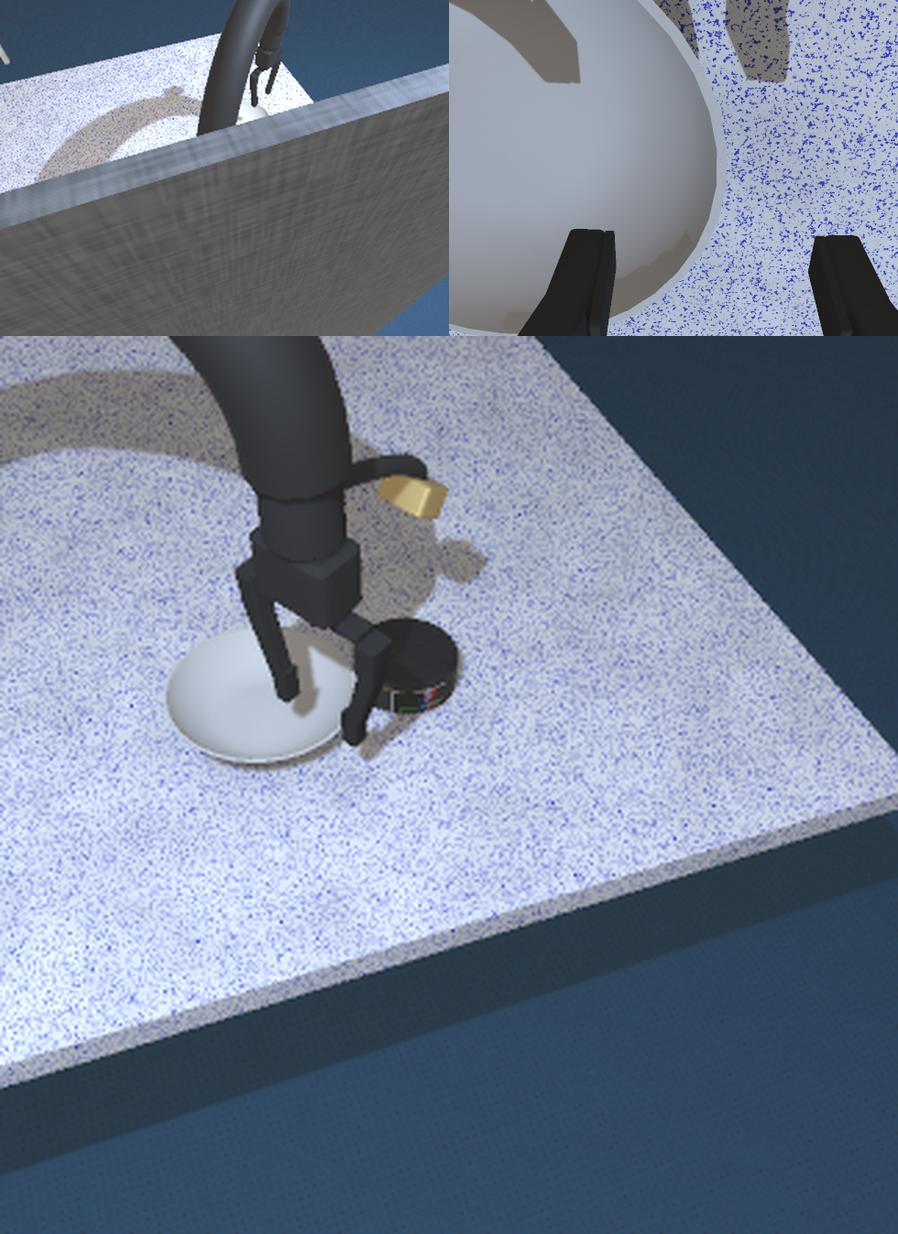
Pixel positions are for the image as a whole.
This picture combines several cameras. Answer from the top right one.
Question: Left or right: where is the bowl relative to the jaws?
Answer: Left

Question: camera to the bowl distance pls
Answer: Roughly 19.6 cm

